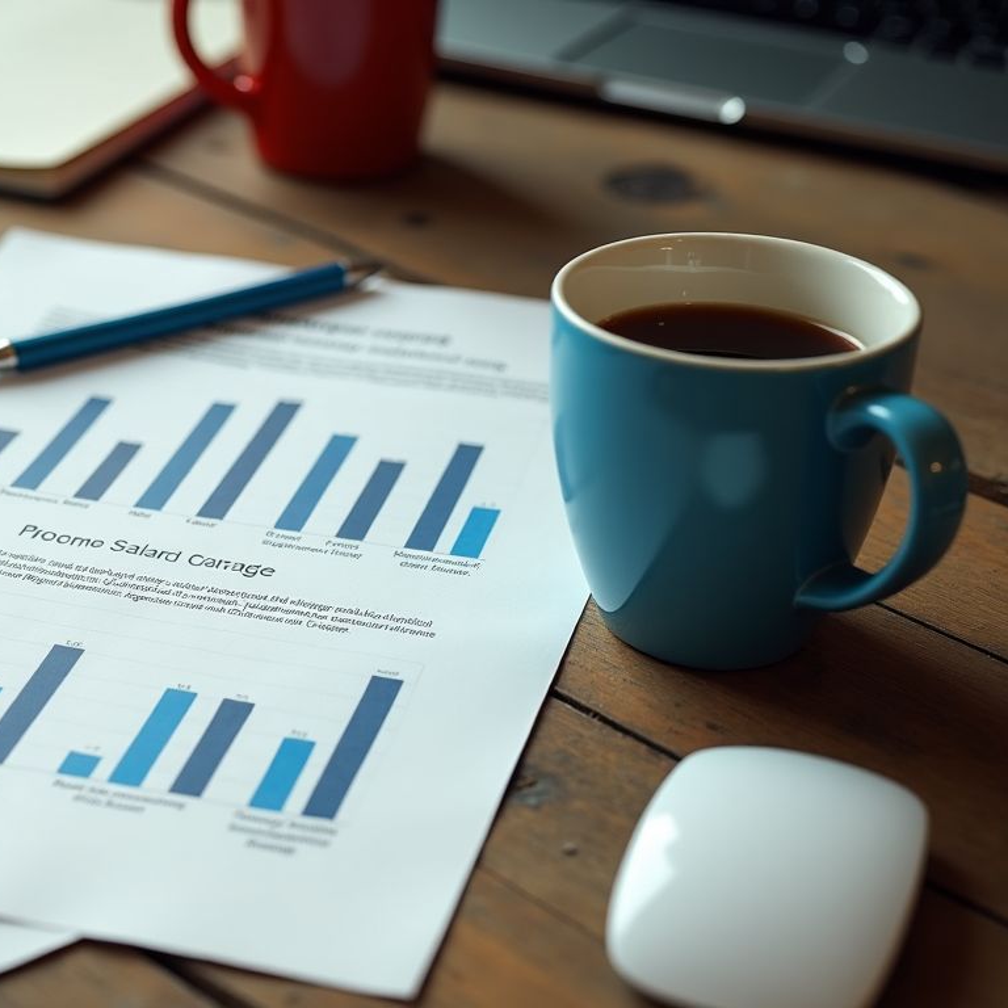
Ranking the black coffee in mug at <730, 331> and the blue ballpoint pen by distance from the camera, which comes out farther?
[1] the blue ballpoint pen [2] the black coffee in mug
[1]
What's the straight distance from the blue ballpoint pen at <166, 320> over to the teal ceramic mug at <740, 449>?
[1] 0.512m [2] 0.242m [3] 1.082m [4] 0.114m
[2]
What's the depth of the mug handle at <924, 491> in this frame?
[1] 0.260m [2] 0.545m [3] 2.408m [4] 1.146m
[2]
Please report the distance between the lens and the mug rim at <739, 362>.
[1] 0.548m [2] 1.791m [3] 0.990m
[1]
